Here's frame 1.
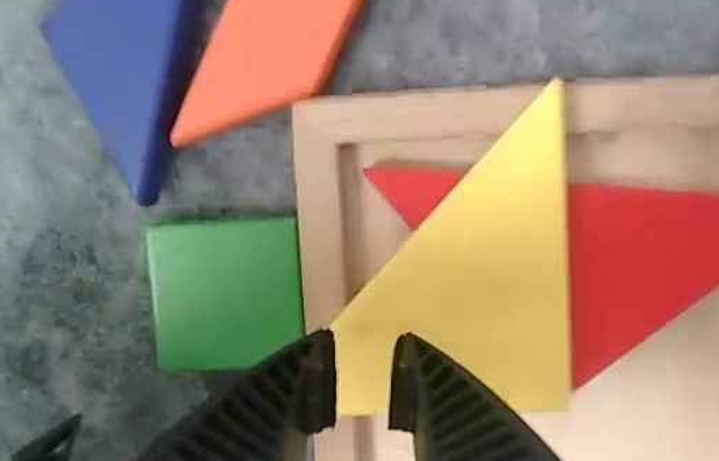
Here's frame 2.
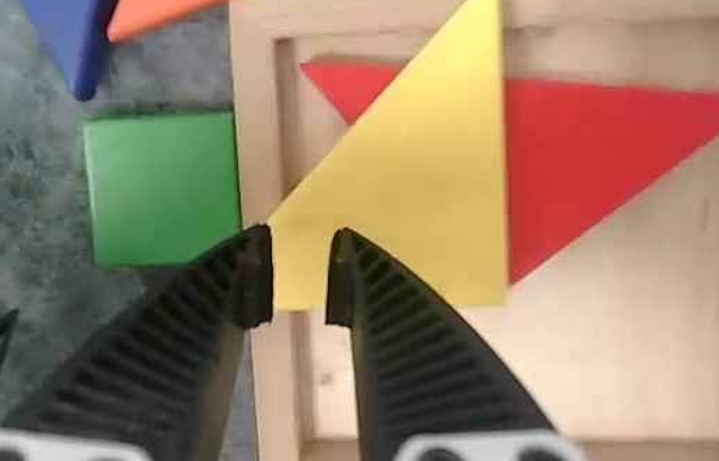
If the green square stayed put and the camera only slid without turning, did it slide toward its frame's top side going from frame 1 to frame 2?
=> no
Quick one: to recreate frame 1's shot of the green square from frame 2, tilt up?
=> yes
